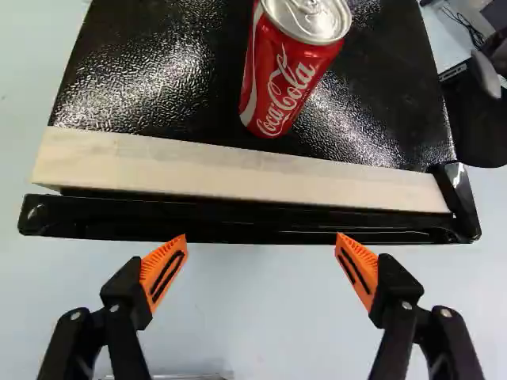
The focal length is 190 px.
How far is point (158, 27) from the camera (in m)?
0.190
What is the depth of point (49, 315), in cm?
70.3
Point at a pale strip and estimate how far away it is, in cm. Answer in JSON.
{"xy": [76, 158], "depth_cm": 14.9}
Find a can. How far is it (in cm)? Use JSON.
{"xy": [296, 35], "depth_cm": 10.0}
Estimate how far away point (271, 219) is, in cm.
18.9
